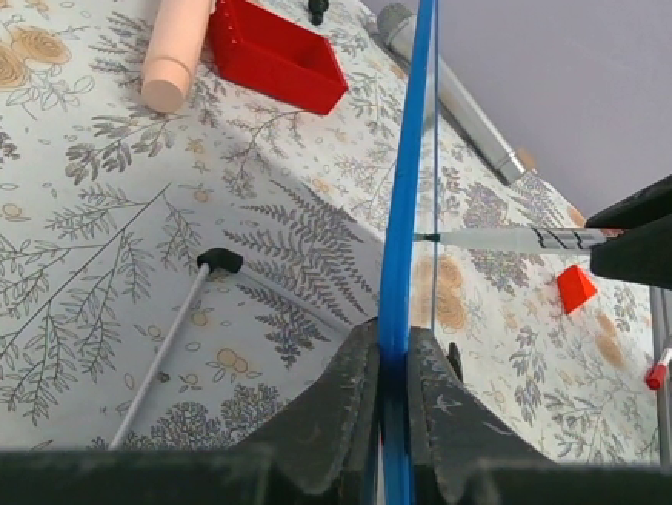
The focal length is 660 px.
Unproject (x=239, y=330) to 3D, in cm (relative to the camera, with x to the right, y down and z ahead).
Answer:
(-4.9, 4.0, 34.7)

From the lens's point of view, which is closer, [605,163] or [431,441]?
[431,441]

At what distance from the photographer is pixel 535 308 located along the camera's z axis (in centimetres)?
55.8

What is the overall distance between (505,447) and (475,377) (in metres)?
0.378

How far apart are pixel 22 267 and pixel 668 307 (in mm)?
712

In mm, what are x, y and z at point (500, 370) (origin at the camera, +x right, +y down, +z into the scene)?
(119, 85, 466)

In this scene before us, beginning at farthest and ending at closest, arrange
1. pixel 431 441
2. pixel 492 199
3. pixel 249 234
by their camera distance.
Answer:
pixel 492 199, pixel 249 234, pixel 431 441

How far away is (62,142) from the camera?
357 mm

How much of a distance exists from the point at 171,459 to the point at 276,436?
5.2 centimetres

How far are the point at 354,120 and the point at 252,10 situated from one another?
12.3cm

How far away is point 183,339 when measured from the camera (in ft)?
1.059

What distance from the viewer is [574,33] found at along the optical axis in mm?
729

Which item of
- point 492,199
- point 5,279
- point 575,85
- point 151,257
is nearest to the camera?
point 5,279

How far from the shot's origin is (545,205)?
2.379ft

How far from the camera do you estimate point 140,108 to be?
1.356 feet

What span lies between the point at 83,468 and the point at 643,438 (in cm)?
58.3

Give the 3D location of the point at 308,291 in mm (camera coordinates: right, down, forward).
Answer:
(-15, 23, 397)

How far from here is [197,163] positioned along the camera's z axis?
411mm

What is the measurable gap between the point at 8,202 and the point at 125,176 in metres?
0.067

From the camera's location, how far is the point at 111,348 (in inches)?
11.70

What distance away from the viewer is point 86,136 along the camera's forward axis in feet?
1.218

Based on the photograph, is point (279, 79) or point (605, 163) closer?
point (279, 79)
